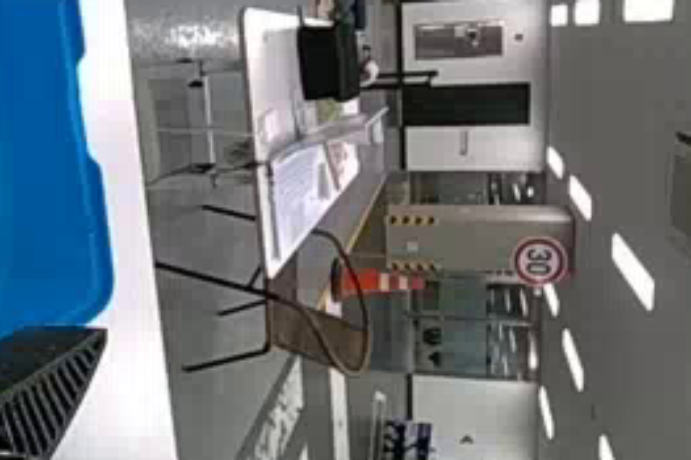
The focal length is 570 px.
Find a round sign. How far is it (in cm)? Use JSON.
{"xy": [539, 261], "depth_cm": 487.6}
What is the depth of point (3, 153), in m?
0.444
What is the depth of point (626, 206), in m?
5.509
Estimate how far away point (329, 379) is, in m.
4.977
